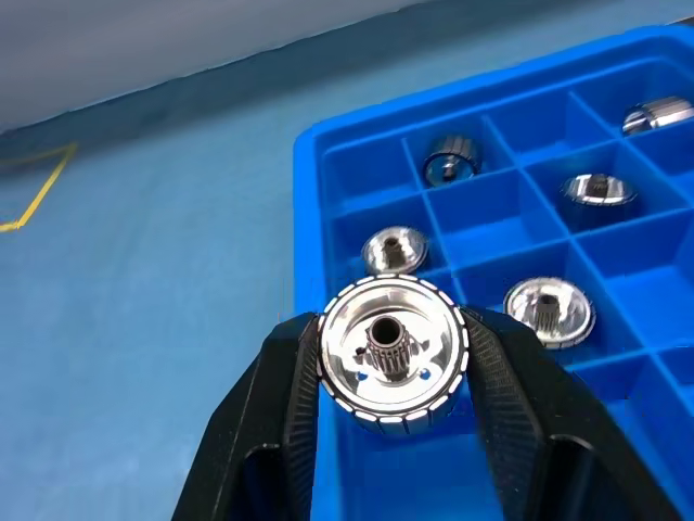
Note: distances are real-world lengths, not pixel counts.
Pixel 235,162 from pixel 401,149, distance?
16.0 centimeters
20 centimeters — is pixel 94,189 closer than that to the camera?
nope
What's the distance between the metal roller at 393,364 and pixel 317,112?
32.1 centimeters
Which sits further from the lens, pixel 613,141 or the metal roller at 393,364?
pixel 613,141
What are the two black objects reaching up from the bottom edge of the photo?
Gripper fingers
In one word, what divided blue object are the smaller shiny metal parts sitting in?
Tray
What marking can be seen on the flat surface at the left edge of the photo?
There is a bent yellow line on it.
